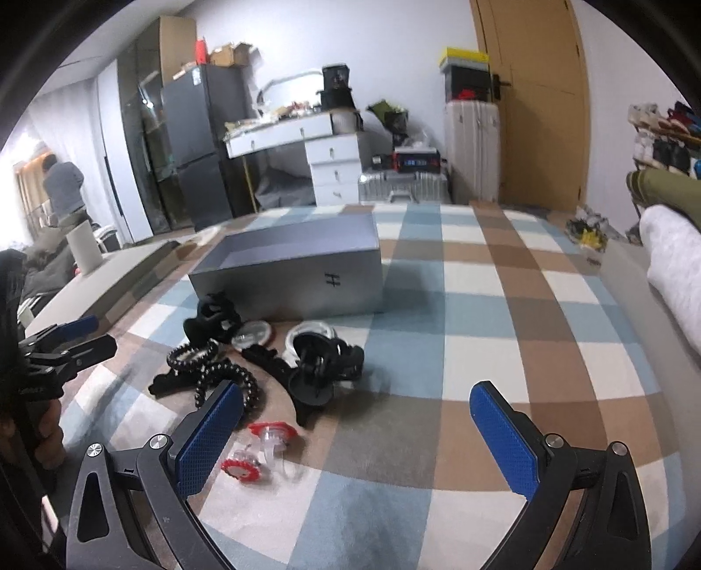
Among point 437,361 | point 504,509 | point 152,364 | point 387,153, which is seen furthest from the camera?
point 387,153

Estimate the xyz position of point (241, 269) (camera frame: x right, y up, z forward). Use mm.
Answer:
(-101, 30, 218)

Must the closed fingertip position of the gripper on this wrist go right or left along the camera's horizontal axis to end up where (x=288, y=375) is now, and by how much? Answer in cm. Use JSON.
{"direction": "left", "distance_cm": 5.2}

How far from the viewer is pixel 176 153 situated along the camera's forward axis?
153.6 centimetres

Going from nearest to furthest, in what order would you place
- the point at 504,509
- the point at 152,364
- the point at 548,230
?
the point at 504,509 < the point at 152,364 < the point at 548,230

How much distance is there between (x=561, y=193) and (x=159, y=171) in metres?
3.484

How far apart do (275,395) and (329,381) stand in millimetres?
52

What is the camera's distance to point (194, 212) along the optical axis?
1880mm

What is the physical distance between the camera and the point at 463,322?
0.224 metres

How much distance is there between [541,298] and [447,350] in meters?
0.134

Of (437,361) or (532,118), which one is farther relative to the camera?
(532,118)

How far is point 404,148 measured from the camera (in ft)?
4.034

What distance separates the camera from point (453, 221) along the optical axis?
0.416m

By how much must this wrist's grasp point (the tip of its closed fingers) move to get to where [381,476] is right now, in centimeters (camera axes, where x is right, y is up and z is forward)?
(1.2, -6.1, 0.0)

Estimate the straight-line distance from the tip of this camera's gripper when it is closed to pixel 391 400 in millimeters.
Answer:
55

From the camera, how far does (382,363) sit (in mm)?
199

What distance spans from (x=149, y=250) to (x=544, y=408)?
590mm

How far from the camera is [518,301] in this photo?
0.779ft

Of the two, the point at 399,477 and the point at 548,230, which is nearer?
the point at 399,477

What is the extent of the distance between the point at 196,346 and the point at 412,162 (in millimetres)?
1311

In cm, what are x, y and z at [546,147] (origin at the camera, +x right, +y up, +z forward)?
(141.8, 117.6, 140.4)

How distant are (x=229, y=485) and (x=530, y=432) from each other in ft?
0.538

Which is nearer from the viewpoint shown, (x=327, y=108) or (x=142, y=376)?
(x=142, y=376)

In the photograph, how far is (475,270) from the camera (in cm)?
29.1

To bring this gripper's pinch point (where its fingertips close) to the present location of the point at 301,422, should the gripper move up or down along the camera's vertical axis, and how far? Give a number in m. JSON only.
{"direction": "down", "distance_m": 0.040}

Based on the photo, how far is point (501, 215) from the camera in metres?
0.434

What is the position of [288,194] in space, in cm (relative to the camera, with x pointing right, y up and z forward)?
(-50.0, 77.5, 175.9)
